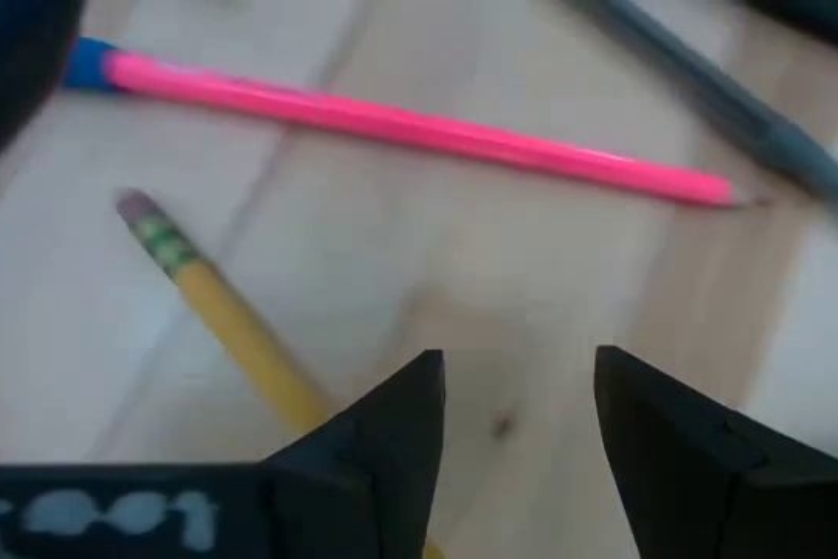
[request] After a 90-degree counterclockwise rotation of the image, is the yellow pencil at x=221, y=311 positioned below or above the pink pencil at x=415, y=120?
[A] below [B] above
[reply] [A] below
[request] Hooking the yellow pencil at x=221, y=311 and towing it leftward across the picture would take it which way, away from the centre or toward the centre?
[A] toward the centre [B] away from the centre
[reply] [B] away from the centre
